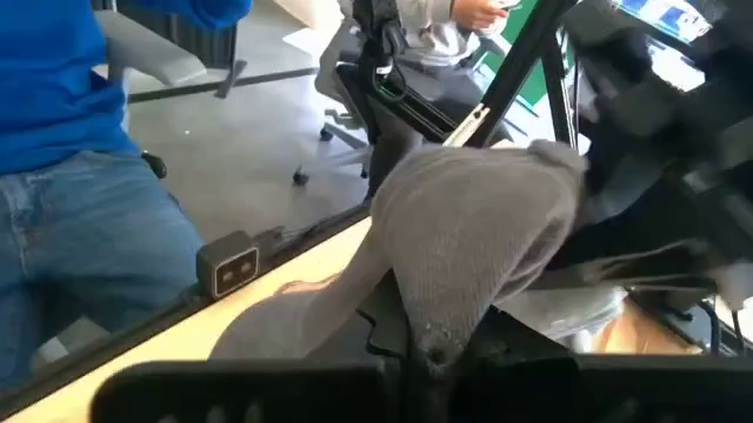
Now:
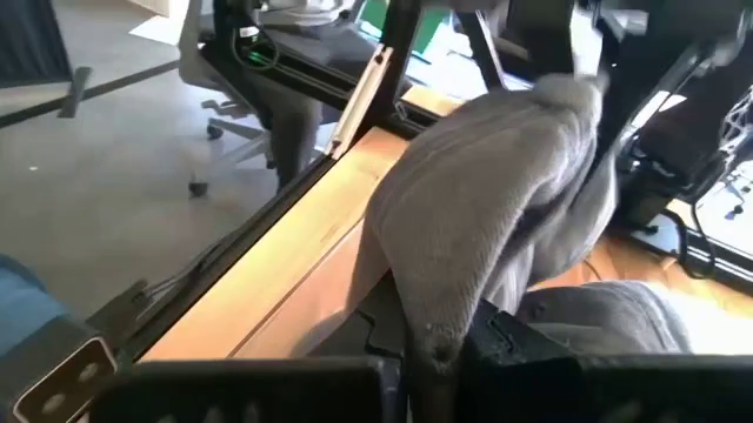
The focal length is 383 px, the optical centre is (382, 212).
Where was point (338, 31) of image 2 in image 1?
[455, 74]
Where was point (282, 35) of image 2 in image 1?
[407, 70]
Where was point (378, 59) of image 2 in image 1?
[476, 114]
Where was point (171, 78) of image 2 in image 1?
[304, 82]
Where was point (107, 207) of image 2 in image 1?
[229, 175]
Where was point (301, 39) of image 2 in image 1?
[422, 76]
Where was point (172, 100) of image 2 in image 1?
[300, 101]
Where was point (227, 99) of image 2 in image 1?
[346, 111]
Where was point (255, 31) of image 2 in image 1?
[388, 70]
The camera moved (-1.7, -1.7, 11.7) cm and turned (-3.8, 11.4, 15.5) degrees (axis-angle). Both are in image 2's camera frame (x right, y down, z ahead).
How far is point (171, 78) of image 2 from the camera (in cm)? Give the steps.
In image 1: (304, 82)
Lens distortion: small
With the camera's turn undone = (304, 82) rotated by (3.8, -11.4, -15.5) degrees = (178, 82)
Shift in x = 178 - 171 = 7 px, too small to triangulate
Depth: about 200.6 cm
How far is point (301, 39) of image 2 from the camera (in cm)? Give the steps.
In image 1: (422, 76)
Lens distortion: small
With the camera's turn undone = (422, 76) rotated by (3.8, -11.4, -15.5) degrees = (304, 50)
Shift in y = 50 - 39 = 11 px
Pixels from centre = 50 - 212 = -162 px
Depth = (focal length * move down - pixels from centre * move ahead) / shift = (383 * (-1.7) - (-162) * 11.7) / 11 = (-651.1 - (-1895.4)) / 11 = 1244.3 / 11 = 113.1 cm
